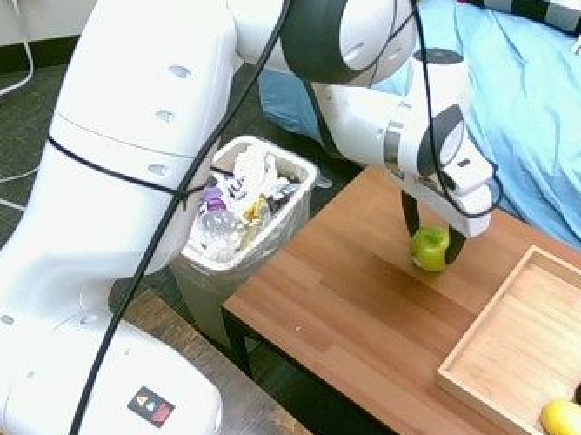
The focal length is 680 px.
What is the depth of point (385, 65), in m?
0.656
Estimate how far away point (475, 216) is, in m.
0.954
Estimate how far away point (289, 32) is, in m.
0.470
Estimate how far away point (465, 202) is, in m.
0.939
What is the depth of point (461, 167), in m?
0.941
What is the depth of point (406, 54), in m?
0.658
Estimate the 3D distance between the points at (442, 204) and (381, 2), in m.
0.564
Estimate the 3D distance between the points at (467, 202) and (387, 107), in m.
0.186
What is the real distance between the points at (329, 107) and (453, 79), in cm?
17.1
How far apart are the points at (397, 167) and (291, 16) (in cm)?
43.3
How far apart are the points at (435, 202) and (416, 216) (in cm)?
9.8
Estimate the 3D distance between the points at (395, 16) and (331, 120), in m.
0.365
